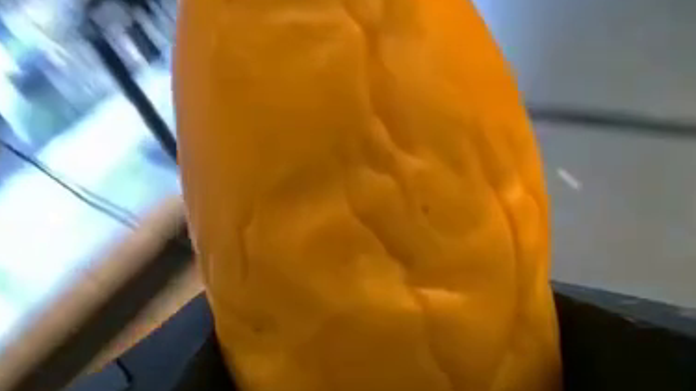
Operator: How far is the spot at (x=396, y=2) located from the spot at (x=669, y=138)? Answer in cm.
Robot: 201.2
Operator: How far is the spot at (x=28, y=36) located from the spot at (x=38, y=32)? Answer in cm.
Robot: 5.2
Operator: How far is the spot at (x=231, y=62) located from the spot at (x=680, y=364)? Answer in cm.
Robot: 6.1
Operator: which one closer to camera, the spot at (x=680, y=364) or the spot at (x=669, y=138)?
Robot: spot at (x=680, y=364)
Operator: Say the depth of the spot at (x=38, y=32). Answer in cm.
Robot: 316.5
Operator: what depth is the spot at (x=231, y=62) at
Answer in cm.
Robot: 7.4
